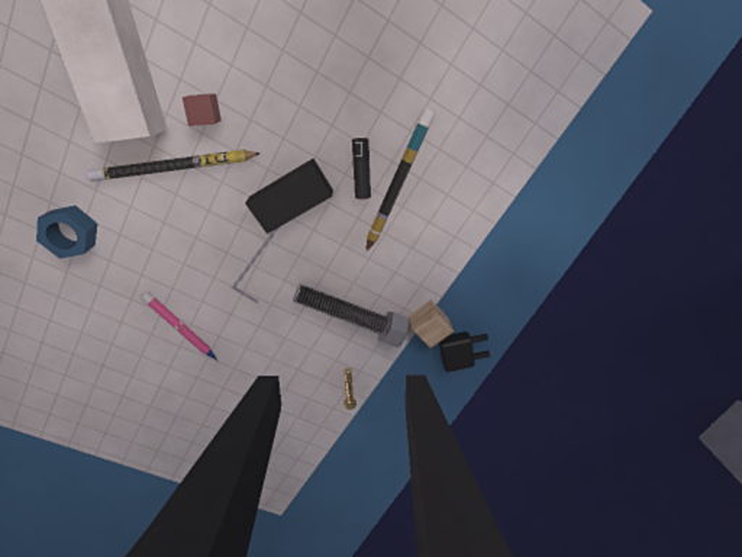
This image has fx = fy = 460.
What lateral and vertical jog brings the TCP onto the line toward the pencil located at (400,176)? Right: 1.3 in and up: 0.2 in
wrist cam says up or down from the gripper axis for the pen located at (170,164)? Up
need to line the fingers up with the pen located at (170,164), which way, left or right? Left
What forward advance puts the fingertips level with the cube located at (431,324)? About 10.7 in
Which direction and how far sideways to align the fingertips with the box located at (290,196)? Left: 2.4 in
